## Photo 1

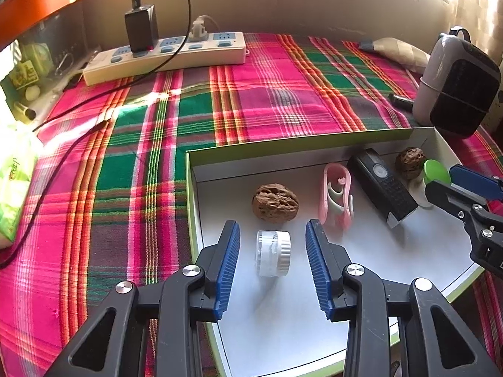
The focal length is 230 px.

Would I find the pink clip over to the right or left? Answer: right
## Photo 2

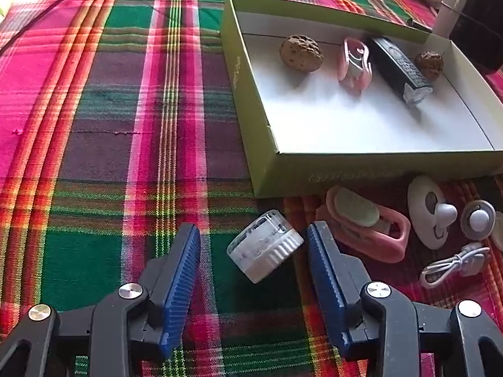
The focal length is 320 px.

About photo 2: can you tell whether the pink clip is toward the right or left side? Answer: right
